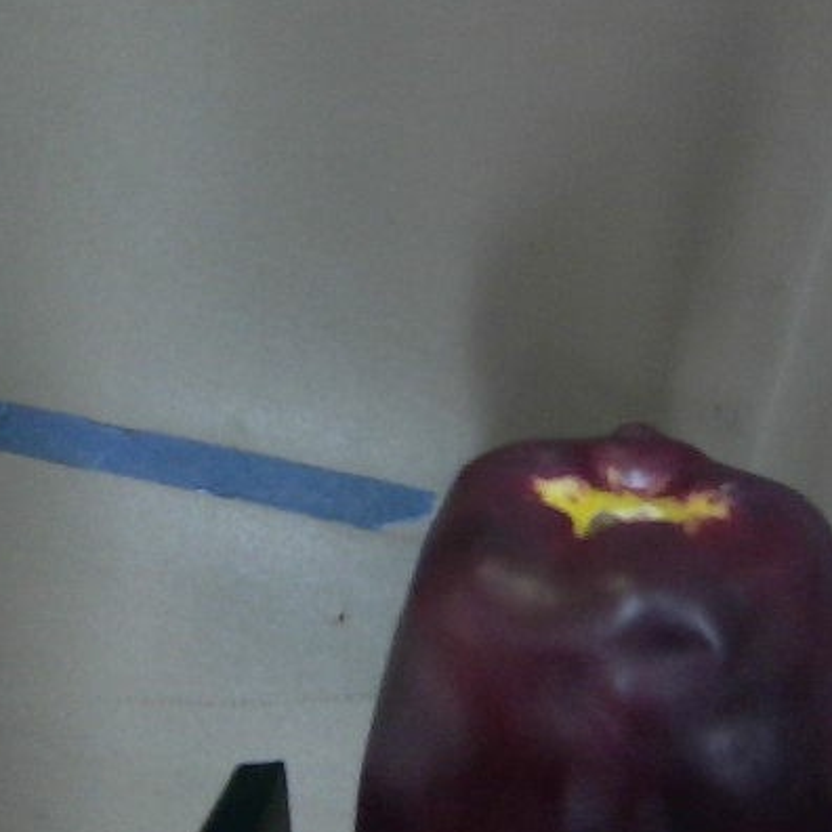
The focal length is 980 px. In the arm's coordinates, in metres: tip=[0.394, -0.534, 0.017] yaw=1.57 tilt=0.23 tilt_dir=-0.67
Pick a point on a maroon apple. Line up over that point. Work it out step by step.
Maroon apple: pixel (633, 732)
Where the gripper would land: (589, 711)
Error right in the picture ≈ 0.009 m
Error up in the picture ≈ 0.029 m (measured in the arm's xy plane; from this camera angle, the point appears below the landing spot)
Picture right, in the arm's axes = (cos(yaw), sin(yaw)) = (cos(1.57), sin(1.57)) = (0.001, 1.000)
Picture up, in the arm's axes = (-sin(yaw), cos(yaw)) = (-1.000, 0.001)
Move = error right × picture right + error up × picture up = 0.009 × (0.001, 1.000) + 0.029 × (-1.000, 0.001) = (-0.029, 0.009) m
Goal = tip + move = (0.394, -0.534) + (-0.029, 0.009) = (0.365, -0.525) m
Length of the move = √((-0.029)² + 0.009²) = 0.030 m
Lined up already (within 0.02 m)? 0.030 ≥ 0.02, so no
